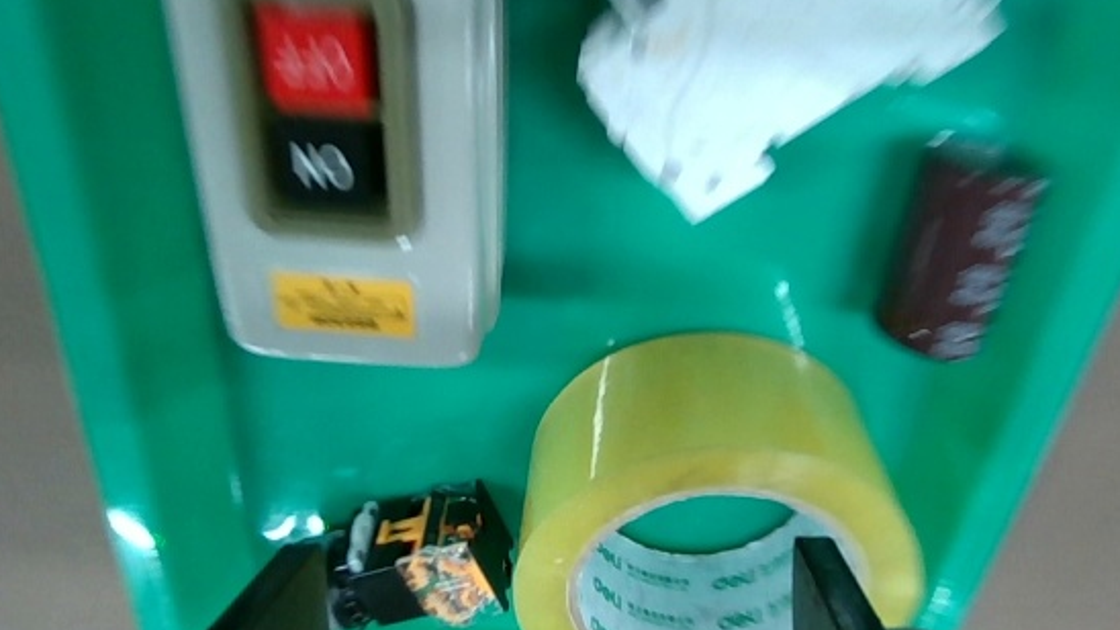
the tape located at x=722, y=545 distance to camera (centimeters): 27.5
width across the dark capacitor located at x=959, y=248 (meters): 0.027
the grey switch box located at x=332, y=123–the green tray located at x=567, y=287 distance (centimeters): 9.2
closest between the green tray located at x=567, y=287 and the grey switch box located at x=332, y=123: grey switch box
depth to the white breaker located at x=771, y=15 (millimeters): 157
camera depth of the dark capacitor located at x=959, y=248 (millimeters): 189
